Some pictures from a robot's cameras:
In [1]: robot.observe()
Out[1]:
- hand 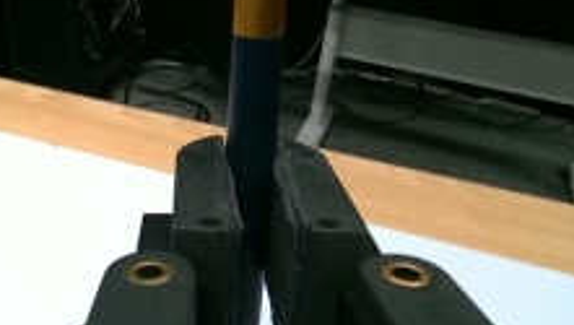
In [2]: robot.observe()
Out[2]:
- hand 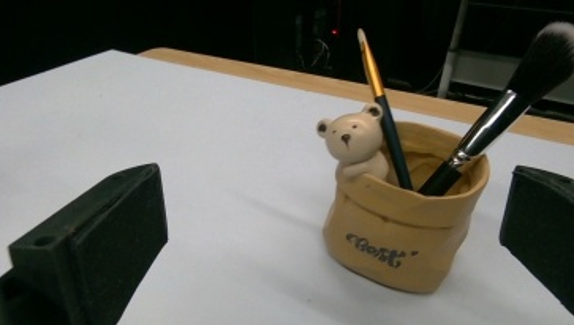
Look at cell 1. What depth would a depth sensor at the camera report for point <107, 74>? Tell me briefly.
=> Around 1.75 m.
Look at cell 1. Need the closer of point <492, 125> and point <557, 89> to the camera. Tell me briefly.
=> point <557, 89>
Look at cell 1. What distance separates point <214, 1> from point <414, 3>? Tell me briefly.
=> That's roughly 0.58 m.
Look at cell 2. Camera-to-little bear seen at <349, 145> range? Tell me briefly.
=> Around 0.16 m.
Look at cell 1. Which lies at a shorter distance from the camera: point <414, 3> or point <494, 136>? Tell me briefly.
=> It looks like point <414, 3> is nearer.
